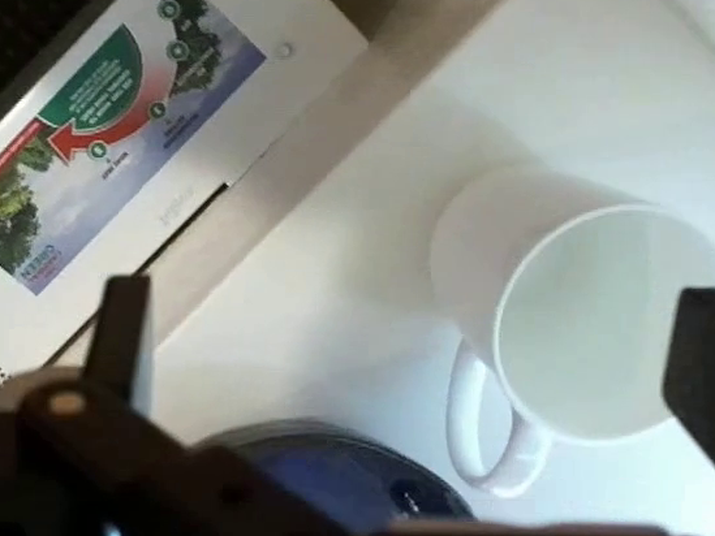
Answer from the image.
Q: the depth at the spot at pixel column 367, row 496? [millimeters] Format: JSON
A: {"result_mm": 410}
Q: Work out how far the spot at pixel column 697, row 141 is from the camera's viewpoint. [millimeters] Format: JSON
A: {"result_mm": 460}
Q: Which one is farther, camera-wise: the spot at pixel column 586, row 100 or the spot at pixel column 117, row 418? Format: JSON
A: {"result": "spot at pixel column 586, row 100"}
Q: The spot at pixel column 541, row 312 is how far from the camera? [millimeters] Format: JSON
A: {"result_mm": 431}
Q: camera to the spot at pixel column 627, row 55 distance pls
[millimeters] Format: JSON
A: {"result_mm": 431}
Q: So how far away from us is the spot at pixel column 473, row 234 in this picture? [millimeters] Format: JSON
A: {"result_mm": 385}
